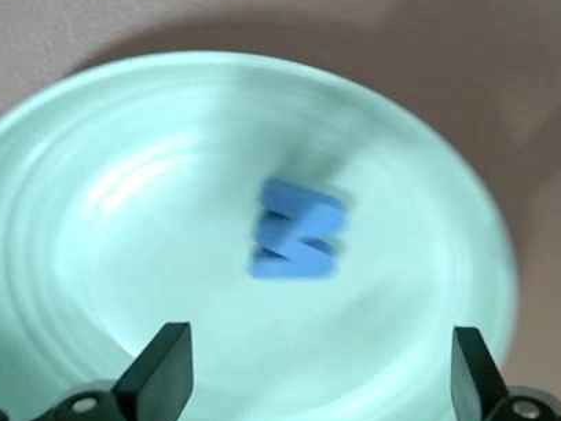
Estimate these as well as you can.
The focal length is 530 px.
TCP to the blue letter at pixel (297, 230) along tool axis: 2.8 centimeters.
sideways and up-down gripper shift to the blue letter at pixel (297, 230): Left 1.0 centimeters, up 3.5 centimeters.
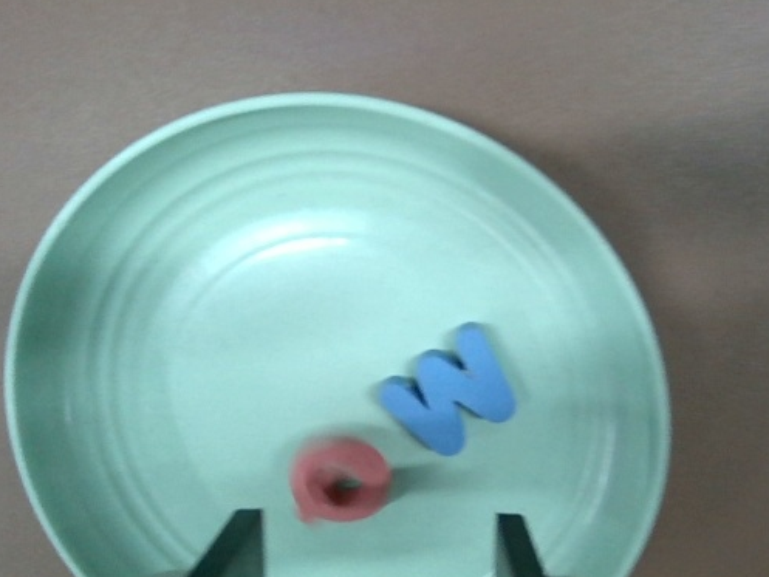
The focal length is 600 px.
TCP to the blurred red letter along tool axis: 3.9 centimeters.
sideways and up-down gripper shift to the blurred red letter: Left 1.5 centimeters, up 0.8 centimeters.
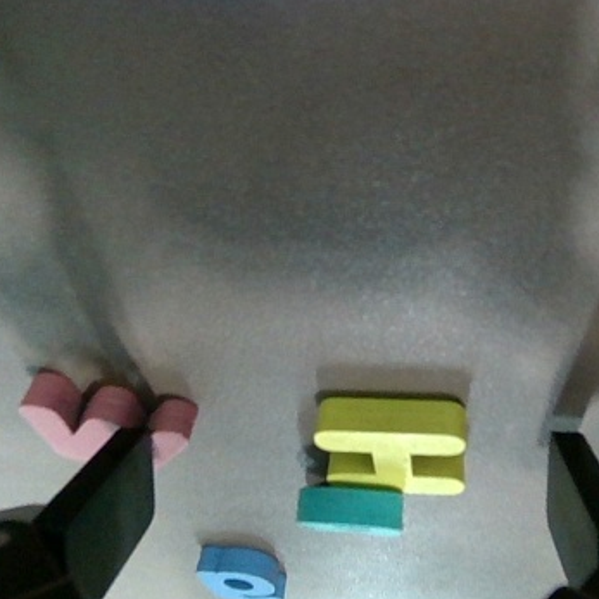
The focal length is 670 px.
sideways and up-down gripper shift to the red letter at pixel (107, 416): Left 5.1 centimeters, up 2.0 centimeters.
